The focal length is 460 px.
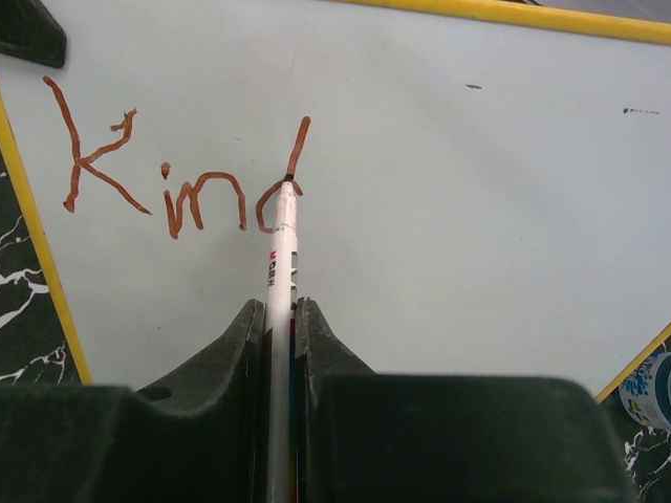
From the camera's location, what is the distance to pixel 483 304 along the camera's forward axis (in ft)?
0.814

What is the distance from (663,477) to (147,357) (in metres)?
0.438

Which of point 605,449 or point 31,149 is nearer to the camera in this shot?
point 605,449

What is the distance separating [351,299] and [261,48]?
0.129 metres

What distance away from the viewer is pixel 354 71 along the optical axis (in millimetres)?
162

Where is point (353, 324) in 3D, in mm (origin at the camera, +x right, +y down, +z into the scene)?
(9, 40, 249)

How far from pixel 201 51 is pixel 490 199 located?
0.132 m

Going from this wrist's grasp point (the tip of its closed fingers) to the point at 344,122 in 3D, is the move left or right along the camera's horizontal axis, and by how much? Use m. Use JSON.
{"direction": "right", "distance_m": 0.021}

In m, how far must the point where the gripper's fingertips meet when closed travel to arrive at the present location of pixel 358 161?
0.072

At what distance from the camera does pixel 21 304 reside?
12.40 inches

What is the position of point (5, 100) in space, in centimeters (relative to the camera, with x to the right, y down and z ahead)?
(-11.7, -5.4, 15.3)

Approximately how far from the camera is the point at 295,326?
132mm

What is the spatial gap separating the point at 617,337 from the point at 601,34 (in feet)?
0.613

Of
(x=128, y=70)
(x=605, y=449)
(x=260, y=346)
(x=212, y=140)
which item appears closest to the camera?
(x=605, y=449)

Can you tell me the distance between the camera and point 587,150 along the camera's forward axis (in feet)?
0.635

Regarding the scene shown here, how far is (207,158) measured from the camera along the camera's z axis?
17.8 centimetres

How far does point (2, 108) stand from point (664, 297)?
0.326 m

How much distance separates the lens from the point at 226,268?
0.707ft

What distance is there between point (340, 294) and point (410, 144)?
0.087 metres

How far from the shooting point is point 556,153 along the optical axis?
19.3 cm

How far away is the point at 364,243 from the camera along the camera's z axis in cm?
21.3

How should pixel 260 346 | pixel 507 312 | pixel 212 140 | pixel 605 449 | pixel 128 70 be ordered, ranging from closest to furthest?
pixel 605 449, pixel 260 346, pixel 128 70, pixel 212 140, pixel 507 312

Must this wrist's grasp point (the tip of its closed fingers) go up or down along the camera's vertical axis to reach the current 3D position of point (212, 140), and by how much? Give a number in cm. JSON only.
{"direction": "up", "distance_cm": 6.2}

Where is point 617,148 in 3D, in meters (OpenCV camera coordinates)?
(0.116, -0.043, 0.195)

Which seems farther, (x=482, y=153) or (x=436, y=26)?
(x=482, y=153)

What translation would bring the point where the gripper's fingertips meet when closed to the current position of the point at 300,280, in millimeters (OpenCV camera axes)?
(0, -5, 76)
